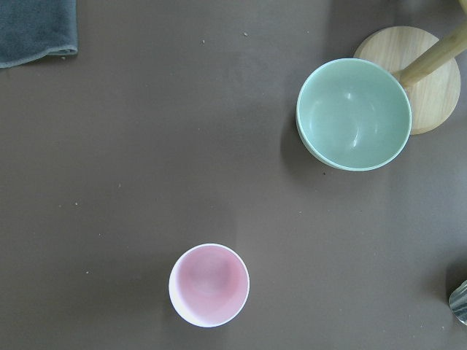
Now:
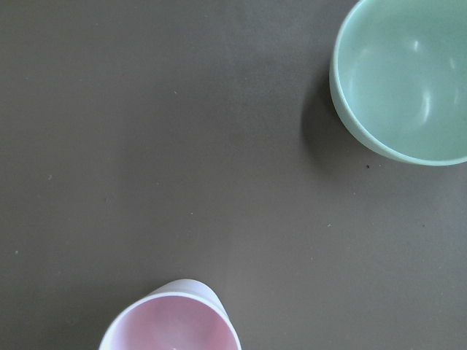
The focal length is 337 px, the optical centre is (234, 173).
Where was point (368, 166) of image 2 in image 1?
[324, 173]
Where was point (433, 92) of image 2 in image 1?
[363, 125]
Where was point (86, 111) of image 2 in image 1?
[141, 142]
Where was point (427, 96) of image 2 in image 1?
[358, 128]
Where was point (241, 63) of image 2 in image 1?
[241, 109]
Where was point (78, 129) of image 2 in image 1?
[137, 154]
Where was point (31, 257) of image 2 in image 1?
[109, 237]
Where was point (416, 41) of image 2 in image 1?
[349, 94]
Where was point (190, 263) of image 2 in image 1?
[211, 238]
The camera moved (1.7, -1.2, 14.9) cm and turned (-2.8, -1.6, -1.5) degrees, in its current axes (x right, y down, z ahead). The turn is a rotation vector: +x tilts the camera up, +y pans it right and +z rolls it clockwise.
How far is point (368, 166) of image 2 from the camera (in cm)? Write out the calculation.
Match in image 1: (324, 173)
Lens distortion: small
With the camera's turn undone = (324, 173) rotated by (2.8, 1.6, 1.5) degrees = (334, 159)
Parallax in x = 334 - 368 = -34 px
Pixels from centre = 334 - 234 = 100 px
Depth = (focal length * move right - pixels from centre * move ahead) / parallax = (337 * 1.7 - 100 * 14.9) / (-34) = (572.9 - 1490) / (-34) = -917.1 / (-34) = 27.0 cm
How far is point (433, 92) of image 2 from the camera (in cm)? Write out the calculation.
Match in image 1: (363, 125)
Lens distortion: small
With the camera's turn undone = (363, 125) rotated by (2.8, 1.6, 1.5) degrees = (376, 111)
Parallax in x = 376 - 433 = -57 px
Pixels from centre = 376 - 234 = 142 px
Depth = (focal length * move right - pixels from centre * move ahead) / parallax = (337 * 1.7 - 142 * 14.9) / (-57) = (572.9 - 2115.8) / (-57) = -1542.9 / (-57) = 27.1 cm
